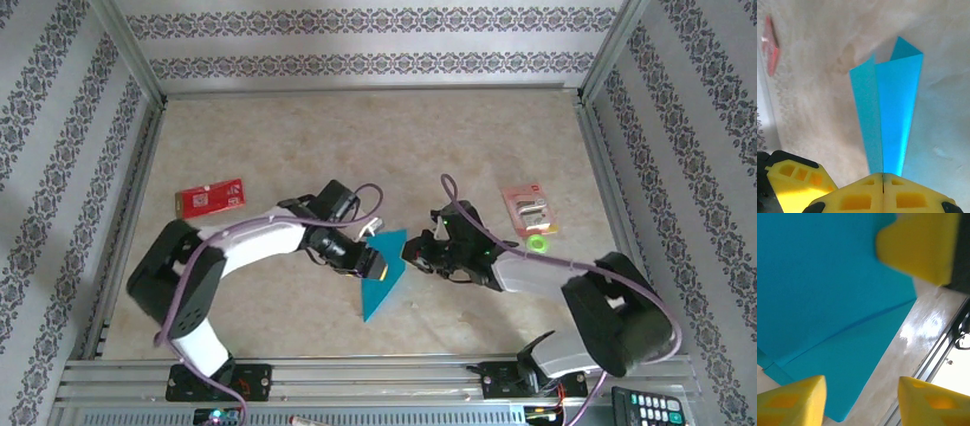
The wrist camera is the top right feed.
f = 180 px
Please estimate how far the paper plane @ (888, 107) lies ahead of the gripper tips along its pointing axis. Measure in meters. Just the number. 0.059
